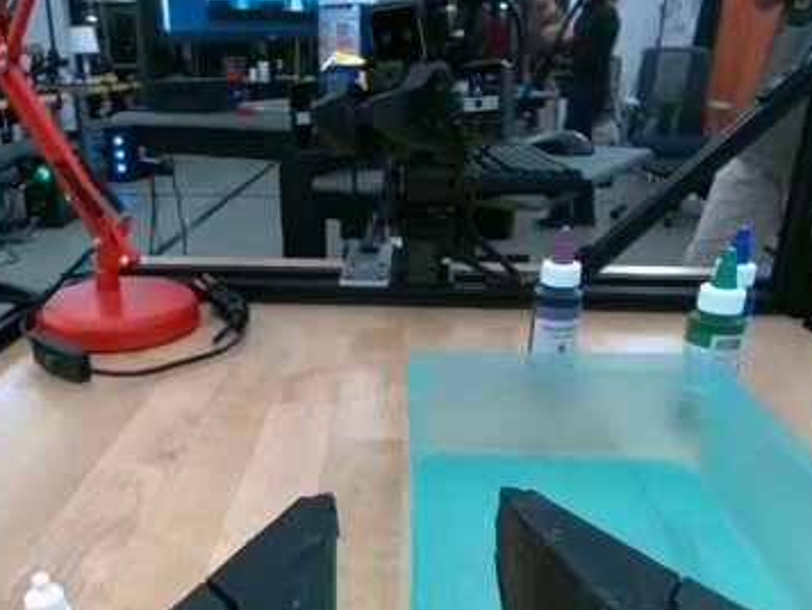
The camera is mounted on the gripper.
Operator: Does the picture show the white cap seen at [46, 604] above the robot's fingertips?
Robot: No.
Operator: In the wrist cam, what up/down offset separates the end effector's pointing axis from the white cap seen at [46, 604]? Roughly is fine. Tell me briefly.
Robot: 12 centimeters down in the tool frame.
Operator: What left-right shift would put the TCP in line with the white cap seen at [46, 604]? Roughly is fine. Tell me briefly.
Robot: Should be 12 centimeters left.
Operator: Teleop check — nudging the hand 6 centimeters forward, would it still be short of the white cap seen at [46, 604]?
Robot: yes
